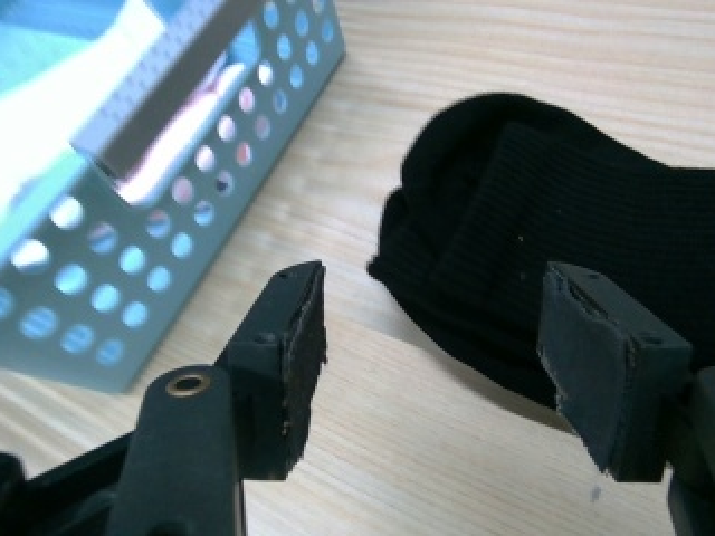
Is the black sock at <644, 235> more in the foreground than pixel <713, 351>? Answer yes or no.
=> no
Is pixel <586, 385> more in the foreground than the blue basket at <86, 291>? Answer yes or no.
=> yes
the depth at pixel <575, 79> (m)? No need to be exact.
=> 0.21 metres
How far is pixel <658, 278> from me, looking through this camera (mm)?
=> 149 millimetres
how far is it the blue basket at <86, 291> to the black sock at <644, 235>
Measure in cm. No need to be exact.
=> 18 centimetres
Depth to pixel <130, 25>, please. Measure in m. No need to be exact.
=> 0.25 metres
